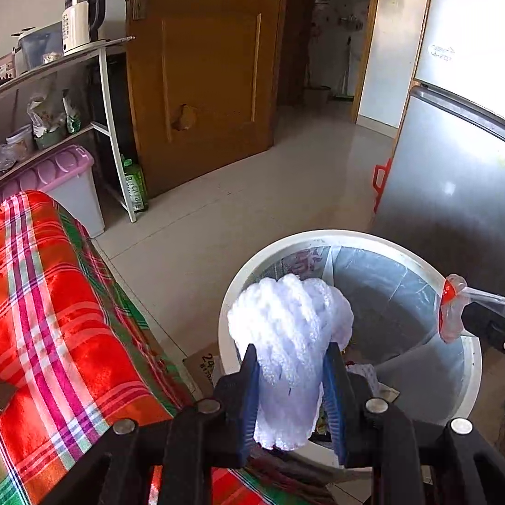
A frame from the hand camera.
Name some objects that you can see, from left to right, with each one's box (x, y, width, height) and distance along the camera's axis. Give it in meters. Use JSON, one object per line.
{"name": "green plastic bottle", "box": [122, 155, 26, 57], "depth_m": 0.921}
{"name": "white trash can", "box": [219, 230, 262, 240], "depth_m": 0.326}

